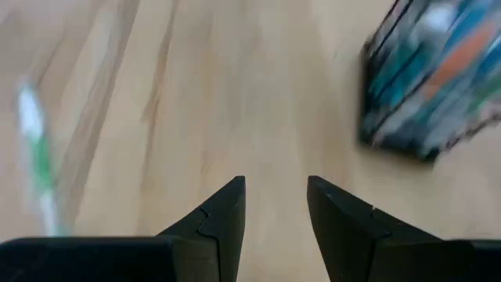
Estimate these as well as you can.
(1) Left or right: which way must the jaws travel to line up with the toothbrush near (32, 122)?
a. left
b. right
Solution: a.
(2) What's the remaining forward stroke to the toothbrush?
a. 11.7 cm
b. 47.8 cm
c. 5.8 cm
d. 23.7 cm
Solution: a.
